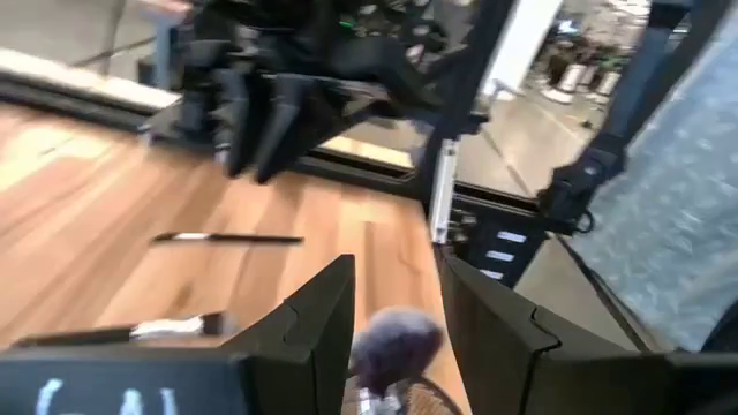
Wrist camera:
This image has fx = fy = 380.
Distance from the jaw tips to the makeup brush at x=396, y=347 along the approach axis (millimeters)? About 57 millimeters
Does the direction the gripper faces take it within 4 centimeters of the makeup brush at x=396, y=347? No
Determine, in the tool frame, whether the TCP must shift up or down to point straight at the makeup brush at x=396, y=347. Down
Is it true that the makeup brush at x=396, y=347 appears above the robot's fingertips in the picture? No
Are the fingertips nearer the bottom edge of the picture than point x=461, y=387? No
